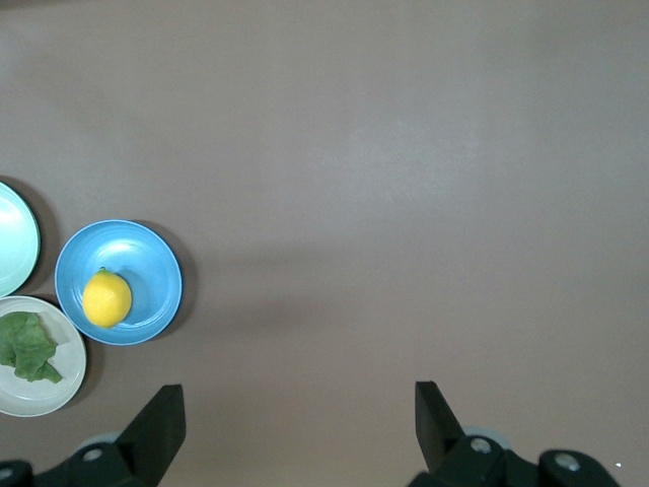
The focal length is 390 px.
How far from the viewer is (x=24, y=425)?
2.162 feet

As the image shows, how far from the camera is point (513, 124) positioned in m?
0.593

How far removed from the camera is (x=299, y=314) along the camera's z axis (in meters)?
0.630

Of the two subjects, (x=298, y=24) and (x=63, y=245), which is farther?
(x=63, y=245)

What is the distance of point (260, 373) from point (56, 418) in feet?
1.174

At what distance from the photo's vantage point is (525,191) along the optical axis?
1.980ft

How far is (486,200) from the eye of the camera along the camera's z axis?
0.606m

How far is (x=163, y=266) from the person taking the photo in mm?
619

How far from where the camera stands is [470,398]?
64.1 centimetres

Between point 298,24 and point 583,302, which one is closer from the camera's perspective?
point 298,24

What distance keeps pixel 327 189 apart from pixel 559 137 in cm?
36.3

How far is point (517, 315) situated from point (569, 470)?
591 millimetres

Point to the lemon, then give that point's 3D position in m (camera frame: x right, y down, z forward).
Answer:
(106, 298), at (-0.321, 0.078, 0.569)

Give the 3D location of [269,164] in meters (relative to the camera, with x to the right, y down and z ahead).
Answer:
(-0.089, -0.124, 0.605)

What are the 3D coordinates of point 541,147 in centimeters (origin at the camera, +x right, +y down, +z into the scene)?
(32.7, -14.9, 59.6)

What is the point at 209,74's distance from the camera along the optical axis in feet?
1.942

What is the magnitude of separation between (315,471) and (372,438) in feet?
0.368
